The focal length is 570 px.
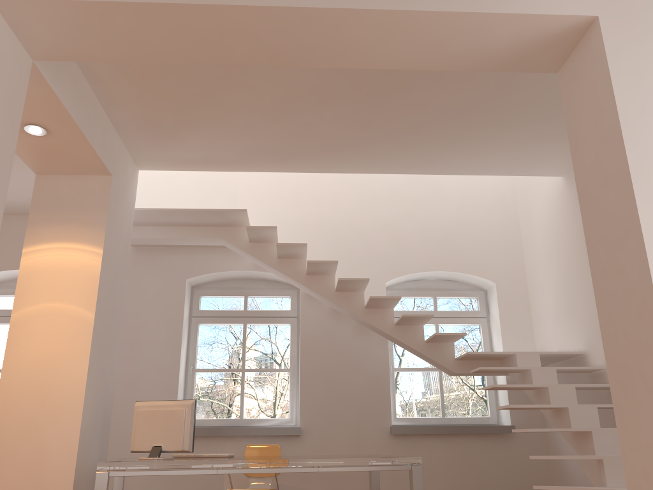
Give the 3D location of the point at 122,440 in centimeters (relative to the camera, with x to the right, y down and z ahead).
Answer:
(-212, 203, 588)

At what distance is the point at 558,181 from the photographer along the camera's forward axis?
5892mm

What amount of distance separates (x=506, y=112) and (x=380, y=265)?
8.39 feet

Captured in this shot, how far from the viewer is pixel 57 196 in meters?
4.68

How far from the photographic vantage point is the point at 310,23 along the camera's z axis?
3048 mm

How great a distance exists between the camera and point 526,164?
5505mm

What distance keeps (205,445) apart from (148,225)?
2370 millimetres

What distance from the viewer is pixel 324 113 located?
4.62 meters

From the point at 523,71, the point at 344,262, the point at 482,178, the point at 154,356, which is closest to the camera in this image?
the point at 523,71

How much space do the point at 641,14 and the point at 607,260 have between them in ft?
4.40

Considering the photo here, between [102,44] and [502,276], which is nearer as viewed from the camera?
[102,44]

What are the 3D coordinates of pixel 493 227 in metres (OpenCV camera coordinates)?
(2.04, -0.21, 6.88)

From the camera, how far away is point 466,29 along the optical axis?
3.10 metres

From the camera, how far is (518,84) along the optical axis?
426 centimetres

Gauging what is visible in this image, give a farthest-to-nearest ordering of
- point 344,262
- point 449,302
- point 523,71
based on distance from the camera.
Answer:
point 449,302
point 344,262
point 523,71

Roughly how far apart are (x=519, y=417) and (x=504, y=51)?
4.30 meters

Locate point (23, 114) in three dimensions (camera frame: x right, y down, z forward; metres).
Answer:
(-2.07, -0.89, 3.87)

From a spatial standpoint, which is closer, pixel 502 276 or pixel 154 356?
pixel 154 356

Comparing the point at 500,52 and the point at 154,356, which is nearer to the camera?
the point at 500,52

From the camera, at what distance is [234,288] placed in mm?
6828

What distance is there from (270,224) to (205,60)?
11.5 feet

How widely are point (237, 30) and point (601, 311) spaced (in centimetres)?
245

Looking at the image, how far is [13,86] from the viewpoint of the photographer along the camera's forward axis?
310 cm
